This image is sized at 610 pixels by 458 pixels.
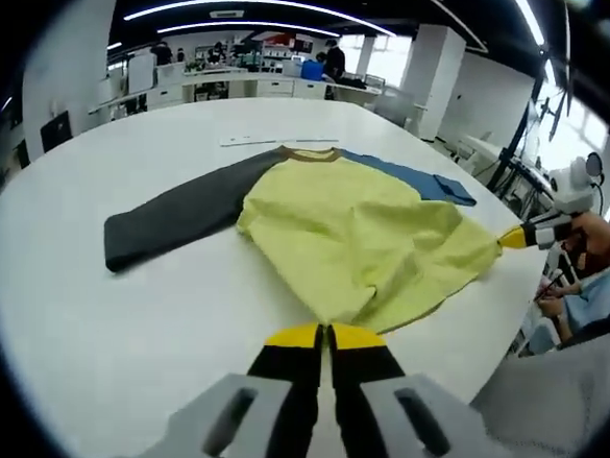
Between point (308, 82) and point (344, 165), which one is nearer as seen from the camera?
point (344, 165)

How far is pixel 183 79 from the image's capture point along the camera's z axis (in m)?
1.581

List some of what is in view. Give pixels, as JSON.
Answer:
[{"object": "white table", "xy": [104, 320]}, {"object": "long-sleeved shirt", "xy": [355, 237]}]

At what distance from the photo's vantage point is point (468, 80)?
2935 millimetres

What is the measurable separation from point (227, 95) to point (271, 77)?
7.992 feet

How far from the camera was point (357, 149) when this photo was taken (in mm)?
509

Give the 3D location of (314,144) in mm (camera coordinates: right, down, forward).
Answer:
(20, -199, 492)

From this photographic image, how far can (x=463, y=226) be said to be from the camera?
271mm

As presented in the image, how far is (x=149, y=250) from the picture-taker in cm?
20.7

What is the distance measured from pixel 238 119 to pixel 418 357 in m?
0.699

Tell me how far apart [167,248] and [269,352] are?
0.661 ft

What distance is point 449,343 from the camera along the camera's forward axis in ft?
0.558

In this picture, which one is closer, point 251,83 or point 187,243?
point 187,243

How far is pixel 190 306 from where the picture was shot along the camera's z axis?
17.7 centimetres

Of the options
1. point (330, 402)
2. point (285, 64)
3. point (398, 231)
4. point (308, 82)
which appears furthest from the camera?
point (285, 64)

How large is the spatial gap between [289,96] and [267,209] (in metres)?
2.277

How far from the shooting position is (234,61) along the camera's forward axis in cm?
399.1

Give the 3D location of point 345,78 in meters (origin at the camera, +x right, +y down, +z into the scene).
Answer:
(0.486, -1.953, 2.337)
